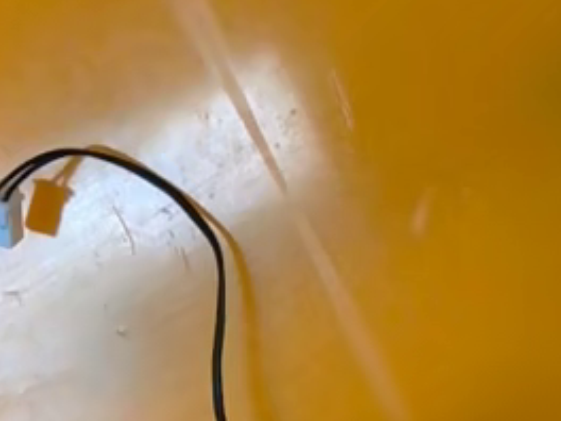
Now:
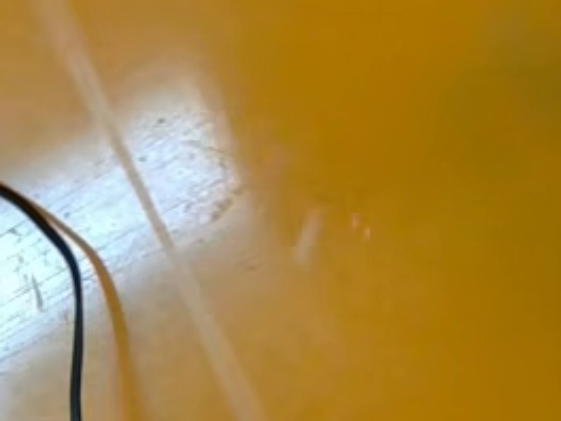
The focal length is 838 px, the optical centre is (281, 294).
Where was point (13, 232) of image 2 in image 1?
[165, 211]
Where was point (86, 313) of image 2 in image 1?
[226, 282]
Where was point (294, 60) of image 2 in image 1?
[408, 55]
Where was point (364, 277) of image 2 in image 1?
[472, 243]
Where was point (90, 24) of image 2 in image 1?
[227, 29]
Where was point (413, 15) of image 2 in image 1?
[514, 11]
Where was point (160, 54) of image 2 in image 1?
[289, 53]
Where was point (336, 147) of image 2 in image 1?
[446, 130]
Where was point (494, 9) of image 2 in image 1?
out of view
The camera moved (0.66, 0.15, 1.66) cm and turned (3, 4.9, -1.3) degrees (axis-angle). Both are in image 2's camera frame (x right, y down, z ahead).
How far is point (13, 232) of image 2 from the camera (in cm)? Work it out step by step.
In image 1: (165, 211)
Lens distortion: small
Corrected for the turn = (165, 211) rotated by (-3, -4.9, 1.3) degrees = (93, 251)
Disparity in x = 93 - 13 = 80 px
Pixels from centre = 93 - 281 = -188 px
Depth = (focal length · move right - pixels from centre · move ahead) / disparity = (838 · 0.66 - (-188) · 1.66) / 80 = (553.08 - (-312.08)) / 80 = 865.16 / 80 = 10.8 cm
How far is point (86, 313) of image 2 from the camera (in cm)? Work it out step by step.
In image 1: (226, 282)
Lens distortion: small
Corrected for the turn = (226, 282) rotated by (-3, -4.9, 1.3) degrees = (153, 324)
Disparity in x = 153 - 86 = 67 px
Pixels from centre = 153 - 281 = -128 px
Depth = (focal length · move right - pixels from centre · move ahead) / disparity = (838 · 0.66 - (-128) · 1.66) / 67 = (553.08 - (-212.48)) / 67 = 765.56 / 67 = 11.4 cm
